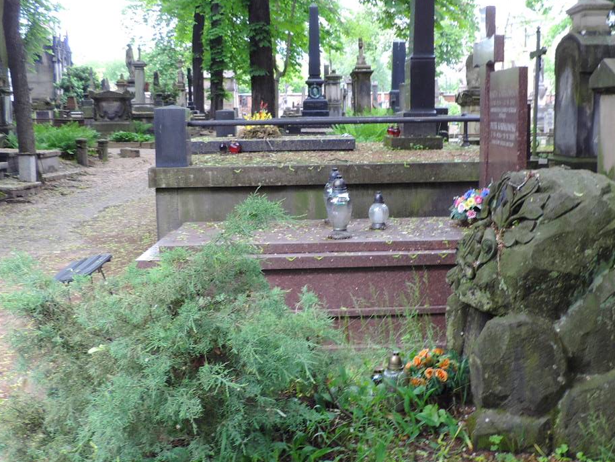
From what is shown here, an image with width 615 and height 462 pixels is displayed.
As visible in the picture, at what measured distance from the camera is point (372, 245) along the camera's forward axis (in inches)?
245

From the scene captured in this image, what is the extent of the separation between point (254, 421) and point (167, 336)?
0.48 metres

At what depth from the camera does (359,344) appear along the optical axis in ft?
19.0

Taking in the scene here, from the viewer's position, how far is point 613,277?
3313mm

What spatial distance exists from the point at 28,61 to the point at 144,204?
72.6ft

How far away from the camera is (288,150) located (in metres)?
10.7

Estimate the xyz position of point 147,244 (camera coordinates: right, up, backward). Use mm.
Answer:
(-2037, -168, -9783)

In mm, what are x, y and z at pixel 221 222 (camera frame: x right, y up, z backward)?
(-817, 80, -7255)

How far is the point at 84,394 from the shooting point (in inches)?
125

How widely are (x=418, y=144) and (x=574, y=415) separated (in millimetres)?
7791

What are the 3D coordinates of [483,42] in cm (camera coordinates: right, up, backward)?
(256, 275, -1058)

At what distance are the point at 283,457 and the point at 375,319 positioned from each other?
2.78 m

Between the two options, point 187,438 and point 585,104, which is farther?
point 585,104

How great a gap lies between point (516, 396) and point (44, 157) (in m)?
15.9

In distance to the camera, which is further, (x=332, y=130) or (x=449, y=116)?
(x=332, y=130)

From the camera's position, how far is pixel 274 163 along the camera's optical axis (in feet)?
28.7

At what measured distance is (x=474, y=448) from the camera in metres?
3.43

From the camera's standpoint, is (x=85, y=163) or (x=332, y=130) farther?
(x=85, y=163)

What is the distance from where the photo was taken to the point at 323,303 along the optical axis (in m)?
5.89

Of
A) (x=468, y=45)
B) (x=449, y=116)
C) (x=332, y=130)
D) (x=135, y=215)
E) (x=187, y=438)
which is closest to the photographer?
(x=187, y=438)

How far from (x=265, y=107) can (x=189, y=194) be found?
341 inches

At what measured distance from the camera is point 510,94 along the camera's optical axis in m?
6.21

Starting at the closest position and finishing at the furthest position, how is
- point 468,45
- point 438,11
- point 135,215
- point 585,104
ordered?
point 585,104, point 135,215, point 438,11, point 468,45
